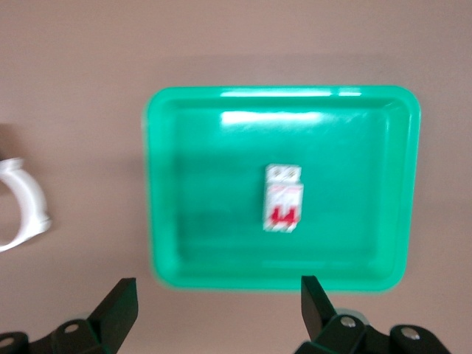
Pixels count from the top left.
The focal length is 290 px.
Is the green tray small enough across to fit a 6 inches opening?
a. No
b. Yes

a.

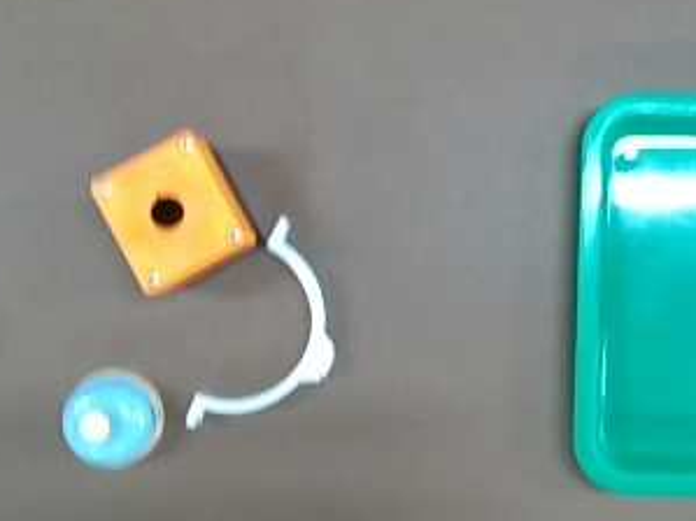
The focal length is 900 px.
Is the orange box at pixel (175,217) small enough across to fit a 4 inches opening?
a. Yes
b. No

a.

